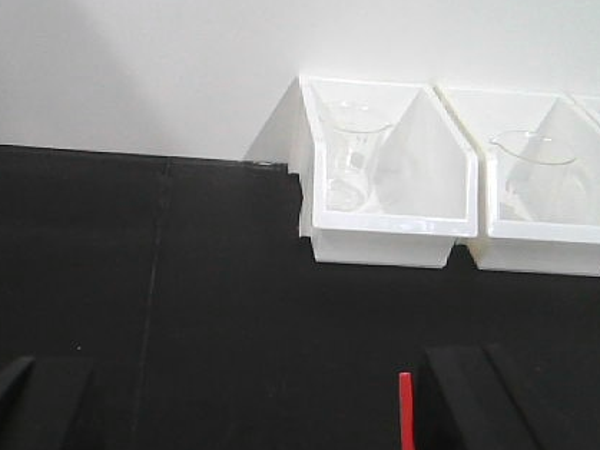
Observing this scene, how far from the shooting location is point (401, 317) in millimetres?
624

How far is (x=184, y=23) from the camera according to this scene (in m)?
0.747

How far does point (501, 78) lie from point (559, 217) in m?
0.194

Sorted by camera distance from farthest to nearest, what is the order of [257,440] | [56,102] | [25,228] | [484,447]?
[56,102] → [25,228] → [257,440] → [484,447]

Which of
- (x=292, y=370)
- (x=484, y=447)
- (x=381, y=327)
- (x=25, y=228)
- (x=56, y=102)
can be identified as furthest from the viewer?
(x=56, y=102)

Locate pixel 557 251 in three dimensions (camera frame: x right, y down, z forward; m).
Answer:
(0.244, 0.025, 0.690)

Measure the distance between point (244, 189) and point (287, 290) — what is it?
17.6 cm

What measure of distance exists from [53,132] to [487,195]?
0.480 metres

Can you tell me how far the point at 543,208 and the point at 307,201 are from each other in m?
0.230

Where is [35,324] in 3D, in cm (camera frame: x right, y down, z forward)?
(-21.0, 7.9, 55.2)

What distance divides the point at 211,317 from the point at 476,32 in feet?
1.446

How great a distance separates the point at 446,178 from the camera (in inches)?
27.05

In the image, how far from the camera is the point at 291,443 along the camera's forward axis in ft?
1.606

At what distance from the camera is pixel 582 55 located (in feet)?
2.679

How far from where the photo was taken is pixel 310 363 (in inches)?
22.00

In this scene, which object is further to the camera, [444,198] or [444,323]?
[444,198]

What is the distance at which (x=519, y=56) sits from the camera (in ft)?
2.656

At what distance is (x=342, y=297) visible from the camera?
0.634 meters

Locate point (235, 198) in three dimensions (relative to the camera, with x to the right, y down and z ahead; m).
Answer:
(-0.069, -0.028, 0.755)

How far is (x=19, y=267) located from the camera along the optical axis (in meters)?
0.611

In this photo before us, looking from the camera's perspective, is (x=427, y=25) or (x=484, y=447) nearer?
(x=484, y=447)

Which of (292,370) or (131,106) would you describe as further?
(131,106)

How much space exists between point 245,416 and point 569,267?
37.3 centimetres
